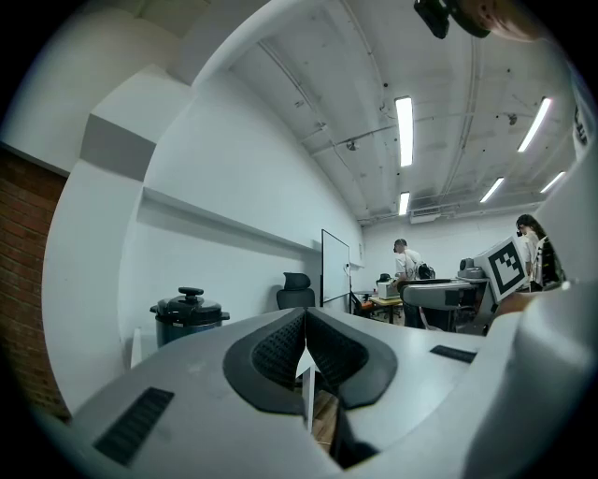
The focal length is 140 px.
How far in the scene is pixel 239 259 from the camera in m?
1.067

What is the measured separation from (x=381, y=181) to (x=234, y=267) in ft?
11.716

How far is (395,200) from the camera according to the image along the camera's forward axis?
3763mm

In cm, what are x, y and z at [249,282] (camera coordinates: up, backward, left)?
(-36.0, -110.8, 43.7)

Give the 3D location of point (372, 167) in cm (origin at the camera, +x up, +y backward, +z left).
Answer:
(153.0, -267.0, -152.3)

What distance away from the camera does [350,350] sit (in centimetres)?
6.0

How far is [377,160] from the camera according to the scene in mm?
2466

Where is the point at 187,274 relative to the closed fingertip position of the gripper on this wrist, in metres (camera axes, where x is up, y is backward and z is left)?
(-0.168, -0.613, 0.715)

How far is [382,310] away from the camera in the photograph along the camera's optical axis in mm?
2890

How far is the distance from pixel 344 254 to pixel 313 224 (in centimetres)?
87.2

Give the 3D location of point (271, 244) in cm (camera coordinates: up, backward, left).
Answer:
(-5.7, -139.0, 30.1)

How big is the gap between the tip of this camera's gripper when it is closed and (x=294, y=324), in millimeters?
23

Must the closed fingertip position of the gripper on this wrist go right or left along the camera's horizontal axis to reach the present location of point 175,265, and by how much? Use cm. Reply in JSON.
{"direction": "left", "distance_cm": 76.0}

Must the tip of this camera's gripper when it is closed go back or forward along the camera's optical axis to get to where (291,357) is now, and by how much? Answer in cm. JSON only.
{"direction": "back", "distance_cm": 3.1}

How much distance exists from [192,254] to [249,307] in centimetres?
60.9

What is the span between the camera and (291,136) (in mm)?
1713

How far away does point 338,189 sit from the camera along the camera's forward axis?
3.160m

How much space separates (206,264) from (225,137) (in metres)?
0.950

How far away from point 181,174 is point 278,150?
1132 millimetres

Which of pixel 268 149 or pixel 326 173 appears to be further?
pixel 326 173

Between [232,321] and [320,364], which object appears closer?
[320,364]

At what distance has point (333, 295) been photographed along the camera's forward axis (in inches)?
68.74

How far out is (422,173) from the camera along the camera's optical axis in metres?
2.594

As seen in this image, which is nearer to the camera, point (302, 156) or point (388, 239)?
point (302, 156)

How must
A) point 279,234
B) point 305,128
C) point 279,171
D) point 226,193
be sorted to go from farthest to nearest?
1. point 305,128
2. point 279,171
3. point 279,234
4. point 226,193

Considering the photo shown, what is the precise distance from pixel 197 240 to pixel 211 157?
566 mm

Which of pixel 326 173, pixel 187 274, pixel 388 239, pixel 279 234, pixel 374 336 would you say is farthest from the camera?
pixel 388 239
